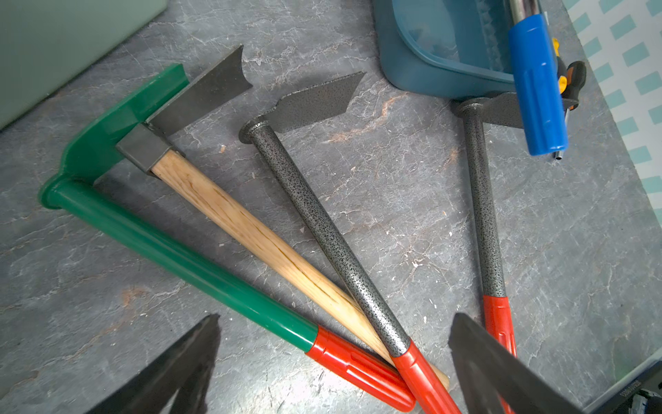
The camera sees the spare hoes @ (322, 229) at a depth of 20.4 cm.
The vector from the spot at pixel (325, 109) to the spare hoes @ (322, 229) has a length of 12.8 cm.
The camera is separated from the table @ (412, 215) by 28.2 cm.
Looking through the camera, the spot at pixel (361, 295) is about 20.0 cm away.
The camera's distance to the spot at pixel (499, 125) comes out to 35.3 cm.
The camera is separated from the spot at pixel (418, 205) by 28.7 cm.
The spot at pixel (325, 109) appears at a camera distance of 25.5 cm.
